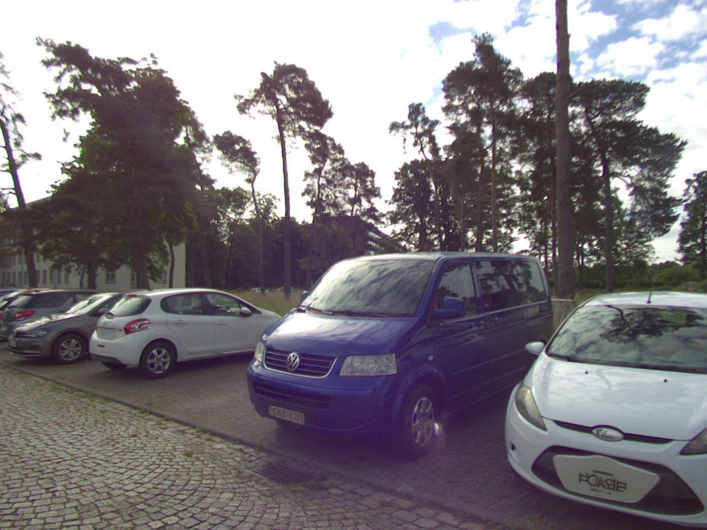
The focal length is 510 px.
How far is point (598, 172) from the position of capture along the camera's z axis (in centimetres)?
4294

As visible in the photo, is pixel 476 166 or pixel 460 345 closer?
pixel 460 345

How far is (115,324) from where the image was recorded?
27.4 ft

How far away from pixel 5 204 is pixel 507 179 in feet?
126

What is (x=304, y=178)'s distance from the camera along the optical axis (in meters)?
68.8

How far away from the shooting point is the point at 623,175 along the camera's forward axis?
46.0 metres

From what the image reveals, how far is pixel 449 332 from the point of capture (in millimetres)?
5077

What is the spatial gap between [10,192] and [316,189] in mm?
36450

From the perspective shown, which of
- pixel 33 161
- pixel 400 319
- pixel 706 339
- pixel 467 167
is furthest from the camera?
pixel 467 167

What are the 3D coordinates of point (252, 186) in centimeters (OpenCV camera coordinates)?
(-1123, -853, 5594)

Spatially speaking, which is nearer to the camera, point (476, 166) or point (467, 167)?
point (476, 166)

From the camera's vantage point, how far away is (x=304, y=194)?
69.7 m

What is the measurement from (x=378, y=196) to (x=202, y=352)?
54710 millimetres

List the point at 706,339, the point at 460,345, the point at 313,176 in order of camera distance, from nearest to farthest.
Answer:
the point at 460,345
the point at 706,339
the point at 313,176

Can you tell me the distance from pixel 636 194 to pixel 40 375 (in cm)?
4558

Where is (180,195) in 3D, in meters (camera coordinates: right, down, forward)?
(-9.15, -3.55, 26.39)

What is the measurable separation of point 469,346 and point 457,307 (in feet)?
1.85

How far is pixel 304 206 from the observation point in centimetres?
7172

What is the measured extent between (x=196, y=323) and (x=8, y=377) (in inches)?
146

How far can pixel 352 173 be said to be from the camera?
66045 millimetres

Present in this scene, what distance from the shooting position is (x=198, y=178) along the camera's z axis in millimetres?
30067

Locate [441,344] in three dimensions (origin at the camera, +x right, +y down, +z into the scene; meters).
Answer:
(0.83, 0.73, 4.86)

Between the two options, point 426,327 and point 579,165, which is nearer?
point 426,327
